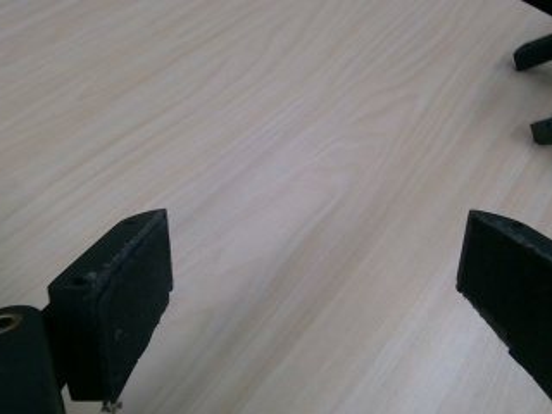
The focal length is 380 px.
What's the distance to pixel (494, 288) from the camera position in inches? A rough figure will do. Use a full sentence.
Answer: Judging by eye, pixel (494, 288) is 3 inches from the camera.
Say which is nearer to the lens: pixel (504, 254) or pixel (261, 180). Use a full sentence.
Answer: Measured from the camera, the closer of pixel (504, 254) and pixel (261, 180) is pixel (504, 254).
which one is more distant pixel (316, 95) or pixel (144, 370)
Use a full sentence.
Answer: Between pixel (316, 95) and pixel (144, 370), the object deeper in the scene is pixel (316, 95).
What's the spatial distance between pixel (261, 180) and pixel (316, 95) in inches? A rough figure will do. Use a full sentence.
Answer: The distance separating pixel (261, 180) and pixel (316, 95) is roughly 4 inches.
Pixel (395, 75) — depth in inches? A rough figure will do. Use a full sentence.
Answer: The z-distance from the camera to pixel (395, 75) is 13 inches.
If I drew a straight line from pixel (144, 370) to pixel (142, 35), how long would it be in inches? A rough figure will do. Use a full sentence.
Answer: As the crow flies, pixel (144, 370) to pixel (142, 35) is 10 inches.
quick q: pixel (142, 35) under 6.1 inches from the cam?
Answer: No
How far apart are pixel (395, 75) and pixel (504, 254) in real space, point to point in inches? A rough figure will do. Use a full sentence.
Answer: The actual distance between pixel (395, 75) and pixel (504, 254) is close to 11 inches.
